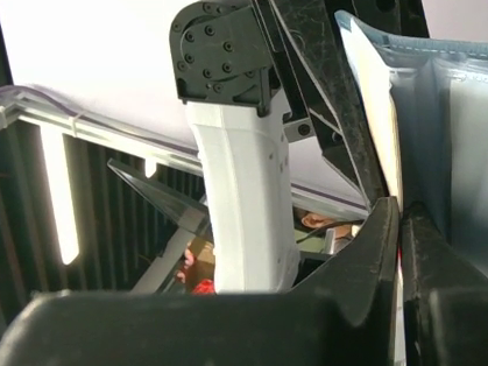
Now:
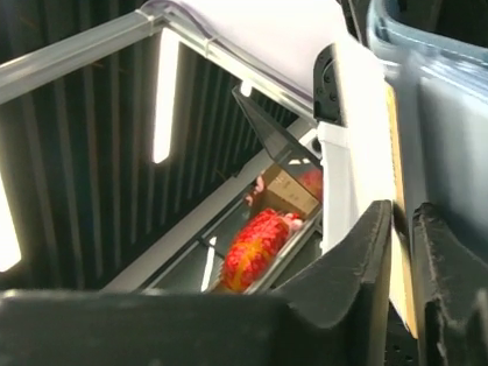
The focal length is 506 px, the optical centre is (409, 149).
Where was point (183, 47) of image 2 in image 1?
[62, 134]
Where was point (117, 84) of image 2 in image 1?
out of view
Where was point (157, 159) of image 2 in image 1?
[67, 260]
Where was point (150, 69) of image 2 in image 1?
[34, 165]
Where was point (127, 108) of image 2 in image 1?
[17, 215]
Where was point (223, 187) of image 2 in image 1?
[150, 269]
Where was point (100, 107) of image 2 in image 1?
out of view
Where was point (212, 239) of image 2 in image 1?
hidden
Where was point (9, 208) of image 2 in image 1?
out of view
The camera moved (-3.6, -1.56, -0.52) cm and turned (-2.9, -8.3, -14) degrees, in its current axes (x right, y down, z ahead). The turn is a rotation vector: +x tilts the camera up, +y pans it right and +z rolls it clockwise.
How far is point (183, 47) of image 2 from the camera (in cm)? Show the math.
Same point in image 1: (62, 134)
Lens distortion: small
With the camera's turn undone = (62, 134) rotated by (2.9, 8.3, 14) degrees = (174, 42)
Shift in x = 174 − 183 = -9 px, too small to triangulate
Estimated depth ≈ 298.8 cm
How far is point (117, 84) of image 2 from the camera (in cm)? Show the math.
Same point in image 1: out of view, so can't triangulate
Estimated depth ≈ 262.3 cm
